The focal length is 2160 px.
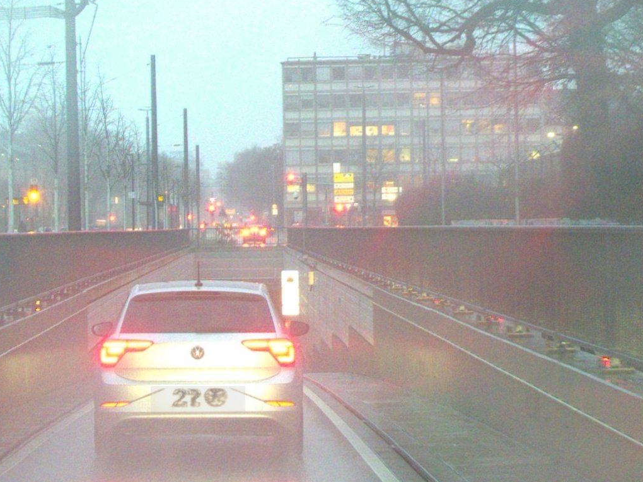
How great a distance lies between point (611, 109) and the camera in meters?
59.6

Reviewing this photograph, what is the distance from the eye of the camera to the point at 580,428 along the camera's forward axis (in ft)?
52.2

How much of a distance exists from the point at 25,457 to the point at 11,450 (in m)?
0.71

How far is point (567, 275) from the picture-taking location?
1767cm

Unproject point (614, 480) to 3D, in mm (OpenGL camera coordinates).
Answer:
(1916, -1554, -14118)

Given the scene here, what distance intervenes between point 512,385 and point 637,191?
32823 mm

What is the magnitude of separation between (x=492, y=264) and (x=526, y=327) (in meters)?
3.23

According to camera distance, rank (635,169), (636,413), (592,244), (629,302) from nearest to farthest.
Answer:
(636,413) < (629,302) < (592,244) < (635,169)

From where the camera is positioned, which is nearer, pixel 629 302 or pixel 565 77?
pixel 629 302

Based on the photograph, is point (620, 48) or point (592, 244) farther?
point (620, 48)

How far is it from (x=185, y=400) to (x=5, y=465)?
56.4 inches

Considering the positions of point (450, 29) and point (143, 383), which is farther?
point (450, 29)

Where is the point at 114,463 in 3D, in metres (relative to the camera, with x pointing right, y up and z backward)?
(-1.57, -1.68, -16.34)

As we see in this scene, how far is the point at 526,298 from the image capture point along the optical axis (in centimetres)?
2049

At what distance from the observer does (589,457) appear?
49.9 ft

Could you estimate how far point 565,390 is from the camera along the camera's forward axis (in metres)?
16.4

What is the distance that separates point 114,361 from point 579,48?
5203 centimetres

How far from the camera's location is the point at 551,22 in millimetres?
69058

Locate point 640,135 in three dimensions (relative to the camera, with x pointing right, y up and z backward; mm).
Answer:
(7364, 2424, -50120)

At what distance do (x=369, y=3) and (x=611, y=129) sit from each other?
21150mm

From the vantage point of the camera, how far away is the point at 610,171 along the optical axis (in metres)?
56.0

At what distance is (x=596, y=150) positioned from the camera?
5887 centimetres

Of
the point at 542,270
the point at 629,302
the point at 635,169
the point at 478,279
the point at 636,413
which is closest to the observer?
the point at 636,413
